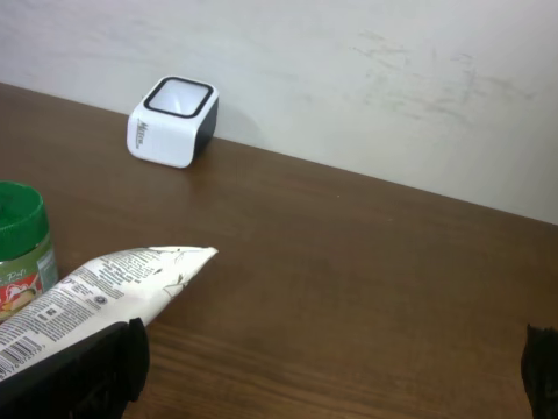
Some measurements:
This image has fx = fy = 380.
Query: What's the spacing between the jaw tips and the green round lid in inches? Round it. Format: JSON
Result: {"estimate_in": 10}
